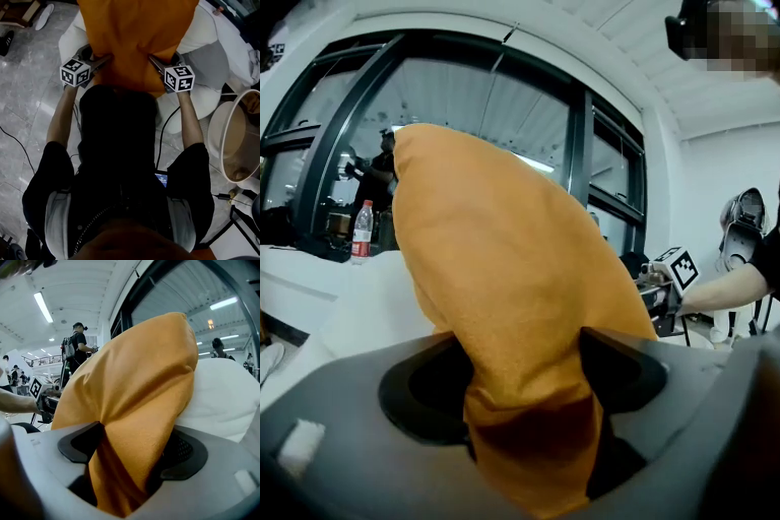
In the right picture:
how far away is the spot at (615, 138) from the camera in this shot
Use m. Answer in JSON.
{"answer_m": 1.11}
Measure the straight-line distance from the spot at (508, 123) to the spot at (615, 138). Use m. Answer in JSON.
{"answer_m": 2.17}
Depth reading at the spot at (661, 160) (m)? Answer in JSON.
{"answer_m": 1.03}
The spot at (661, 313) or the spot at (508, 123): which one is nearer the camera? Answer in JSON.
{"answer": "spot at (661, 313)"}
Depth of the spot at (644, 166) from the viewer (m)? Answer in JSON.
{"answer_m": 1.22}
Determine the additional camera distance of the spot at (521, 151) over the spot at (533, 130). Use m. Answer in JSON.
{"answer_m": 0.74}
how far the spot at (533, 130) from the spot at (661, 160)
Use m. Answer in JSON.
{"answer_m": 2.35}
